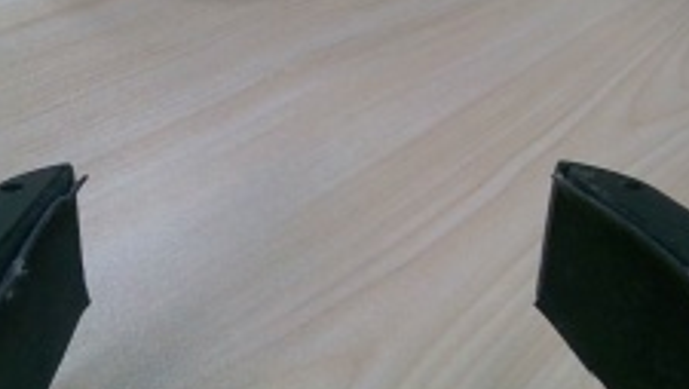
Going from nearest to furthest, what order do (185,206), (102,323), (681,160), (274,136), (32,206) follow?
(32,206)
(102,323)
(185,206)
(274,136)
(681,160)

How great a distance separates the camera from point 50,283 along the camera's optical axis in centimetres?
8.1

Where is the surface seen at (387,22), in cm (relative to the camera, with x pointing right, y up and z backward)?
(1.4, 5.7, -22.3)

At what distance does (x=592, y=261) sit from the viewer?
0.305 ft

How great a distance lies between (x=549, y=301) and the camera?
10.4 cm

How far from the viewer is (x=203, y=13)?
19.3 cm

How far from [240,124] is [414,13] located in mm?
85

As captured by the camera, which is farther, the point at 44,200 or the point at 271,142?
the point at 271,142

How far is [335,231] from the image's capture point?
0.174m

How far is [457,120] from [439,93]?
11 mm

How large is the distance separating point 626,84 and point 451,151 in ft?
0.295

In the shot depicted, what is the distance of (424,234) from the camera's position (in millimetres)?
185

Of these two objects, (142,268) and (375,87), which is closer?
(142,268)

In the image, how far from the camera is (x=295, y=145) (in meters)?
0.183

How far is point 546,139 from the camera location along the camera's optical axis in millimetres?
224

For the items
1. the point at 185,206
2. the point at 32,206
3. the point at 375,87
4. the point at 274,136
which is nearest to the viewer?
the point at 32,206

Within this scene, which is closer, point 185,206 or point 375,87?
point 185,206

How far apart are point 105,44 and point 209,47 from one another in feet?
0.098

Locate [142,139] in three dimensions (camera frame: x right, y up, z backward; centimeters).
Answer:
(-5.2, 1.4, -16.5)

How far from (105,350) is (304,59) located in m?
0.105

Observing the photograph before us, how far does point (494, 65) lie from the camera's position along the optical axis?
0.232 m

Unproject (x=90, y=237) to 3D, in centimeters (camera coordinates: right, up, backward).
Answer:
(-5.9, -1.0, -14.7)
